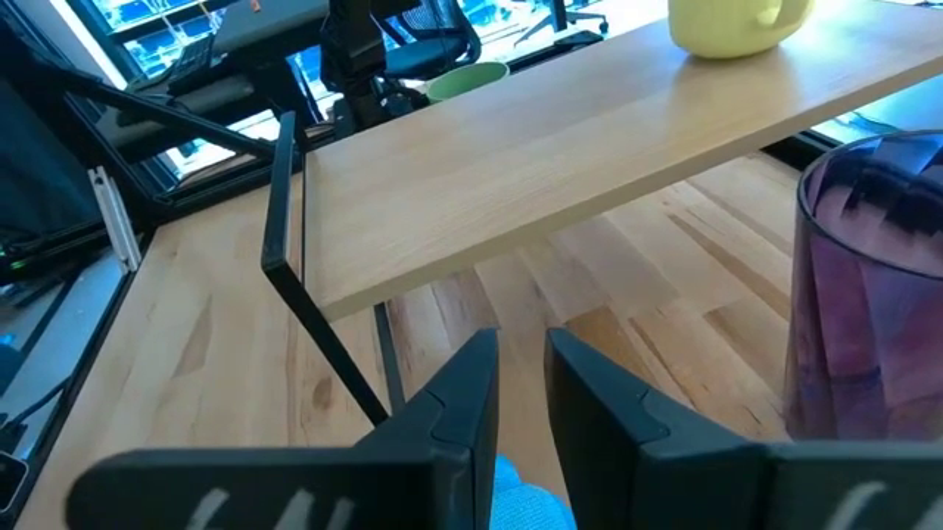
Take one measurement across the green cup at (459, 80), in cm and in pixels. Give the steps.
True span ≈ 9.4 cm
Endpoints: (426, 93), (503, 64)
Span in the image = √((503 - 426)² + (93 - 64)²) = 82 px
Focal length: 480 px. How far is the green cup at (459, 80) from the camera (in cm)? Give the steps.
Distance from the camera = focal length × true span / span in the image = 480 × 9.4 / 82 = 55.0 cm
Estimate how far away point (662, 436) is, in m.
0.060
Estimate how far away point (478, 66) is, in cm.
52.1
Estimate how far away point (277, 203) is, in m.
0.250
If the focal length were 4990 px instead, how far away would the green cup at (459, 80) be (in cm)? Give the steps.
Distance from the camera = focal length × true span / span in the image = 4990 × 9.4 / 82 = 572.0 cm
